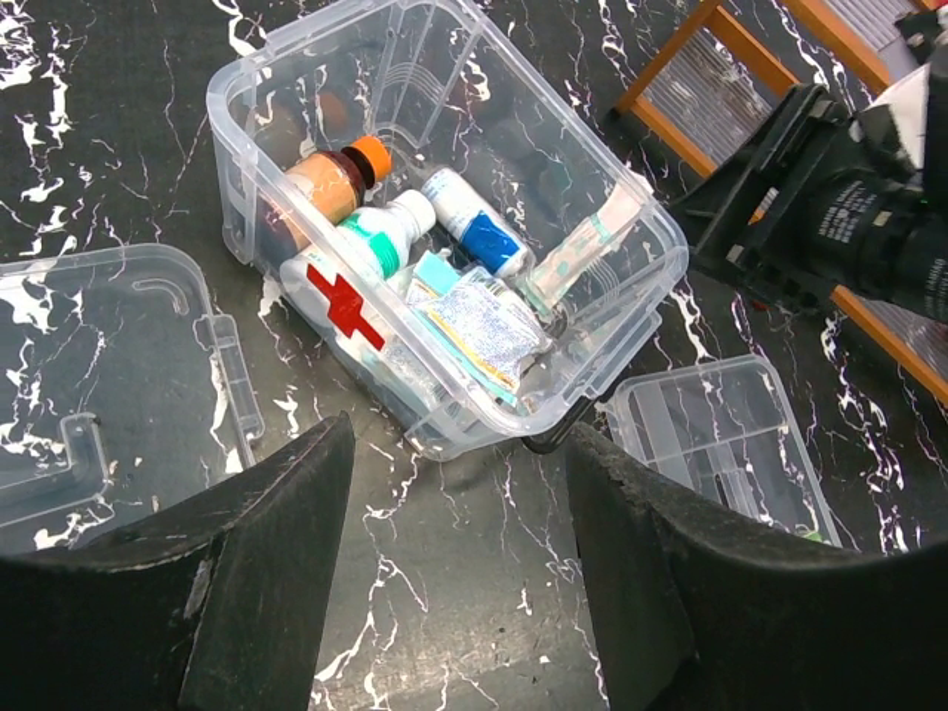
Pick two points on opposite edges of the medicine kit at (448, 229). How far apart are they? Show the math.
Physical span ≈ 23.0 cm
Edges: (268, 36), (602, 393)
Apparent span = √((602 - 268)² + (393 - 36)²) = 489 px
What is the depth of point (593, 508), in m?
0.116
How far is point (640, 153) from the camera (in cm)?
50.6
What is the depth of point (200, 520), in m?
0.082
